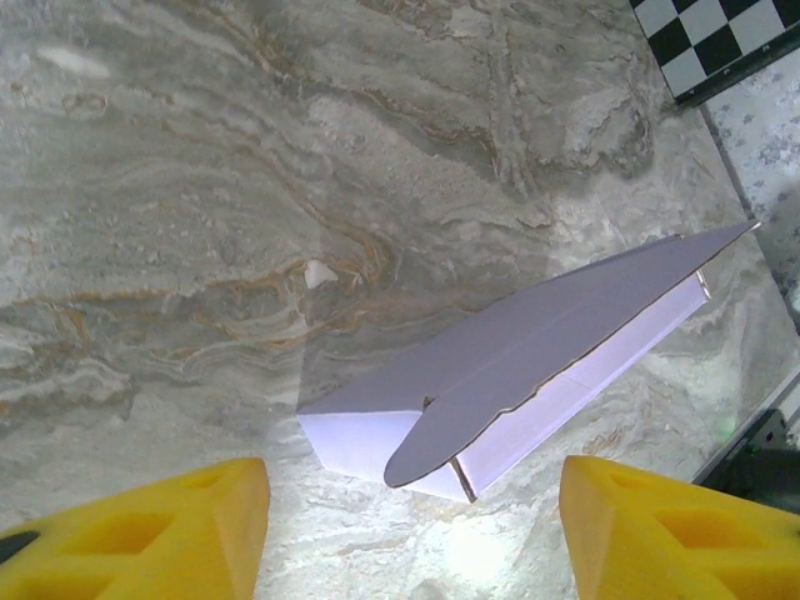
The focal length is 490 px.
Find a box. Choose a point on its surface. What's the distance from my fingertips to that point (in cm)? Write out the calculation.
Where the fingertips would meet: pixel (413, 485), depth ≈ 9.3 cm
Box: pixel (500, 375), depth ≈ 17.2 cm
Ahead = object depth - fingertip depth = 17.2 - 9.3 = 7.9 cm
Right of the fingertips ≈ 3.2 cm
Down from the fingertips ≈ -0.9 cm
Straight-line distance = √(ahead² + right² + down²) = √(7.9² + 3.2² + (-0.9)²) = 8.6 cm
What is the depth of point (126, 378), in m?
0.251
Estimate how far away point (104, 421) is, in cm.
24.2
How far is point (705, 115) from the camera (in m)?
0.705
